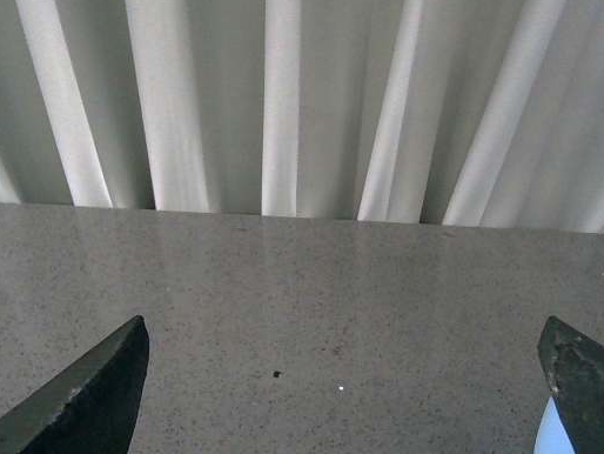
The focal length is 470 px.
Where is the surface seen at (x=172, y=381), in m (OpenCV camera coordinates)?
(-0.113, 0.135, 0.404)

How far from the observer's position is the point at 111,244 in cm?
58.0

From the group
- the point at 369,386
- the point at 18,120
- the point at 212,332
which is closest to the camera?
the point at 369,386

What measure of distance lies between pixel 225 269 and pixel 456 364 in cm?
26.9

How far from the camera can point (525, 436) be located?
0.37m

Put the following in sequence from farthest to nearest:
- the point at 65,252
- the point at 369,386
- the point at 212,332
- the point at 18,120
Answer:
the point at 18,120 > the point at 65,252 > the point at 212,332 > the point at 369,386

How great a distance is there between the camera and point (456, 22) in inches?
20.03

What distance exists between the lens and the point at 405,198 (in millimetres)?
630

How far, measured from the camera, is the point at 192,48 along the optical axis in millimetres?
532

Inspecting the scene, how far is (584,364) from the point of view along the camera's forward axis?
8.4cm

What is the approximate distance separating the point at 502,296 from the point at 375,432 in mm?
240

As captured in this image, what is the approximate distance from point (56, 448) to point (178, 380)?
36.1cm

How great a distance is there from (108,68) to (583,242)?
2.140 ft

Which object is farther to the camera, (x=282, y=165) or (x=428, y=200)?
(x=428, y=200)

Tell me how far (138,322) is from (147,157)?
61.6 cm

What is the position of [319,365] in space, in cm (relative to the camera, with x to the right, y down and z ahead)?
(1.6, 12.6, 42.7)

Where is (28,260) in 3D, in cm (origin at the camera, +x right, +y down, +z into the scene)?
(-32.3, 4.0, 54.5)

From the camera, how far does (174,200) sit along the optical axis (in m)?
0.65

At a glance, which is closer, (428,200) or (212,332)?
(212,332)

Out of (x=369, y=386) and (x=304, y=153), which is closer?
(x=369, y=386)

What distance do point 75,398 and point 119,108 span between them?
598mm

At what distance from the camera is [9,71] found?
58.6 cm

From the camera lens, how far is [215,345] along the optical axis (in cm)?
44.4
